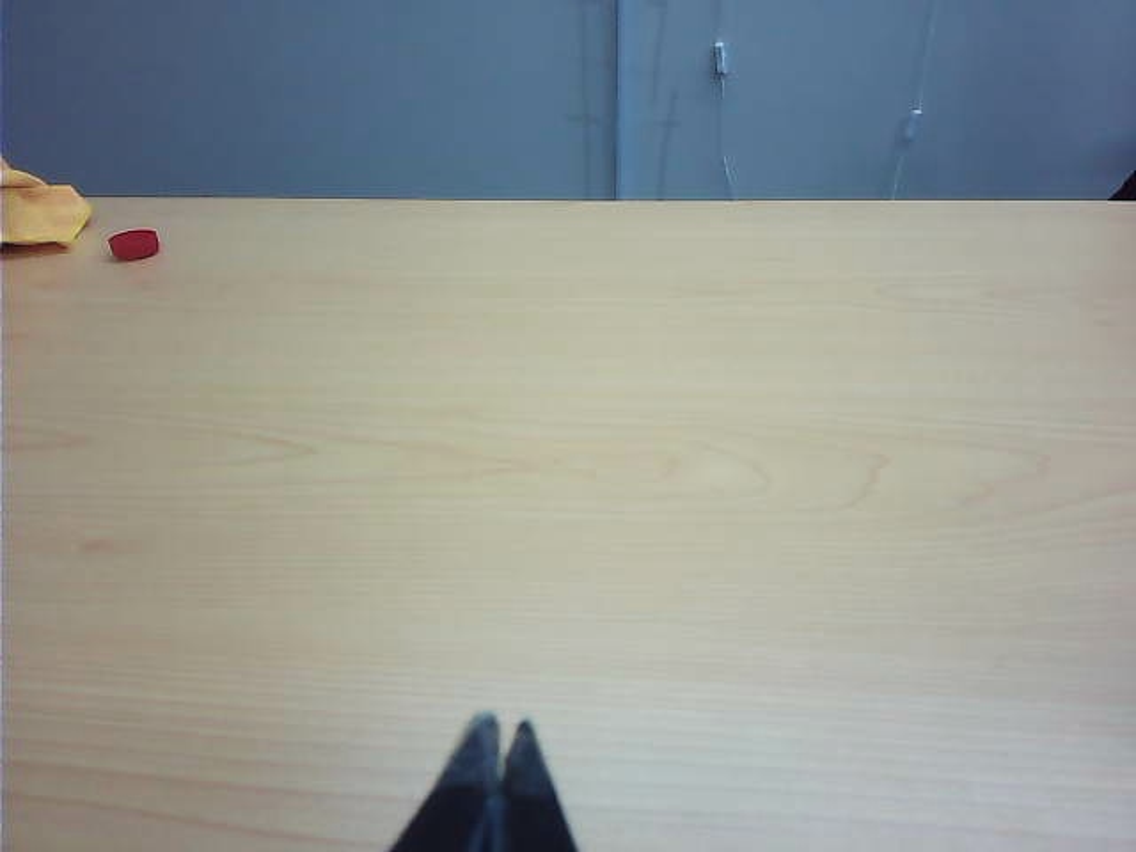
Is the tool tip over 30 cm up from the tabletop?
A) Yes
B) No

B

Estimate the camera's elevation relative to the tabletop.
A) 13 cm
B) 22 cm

B

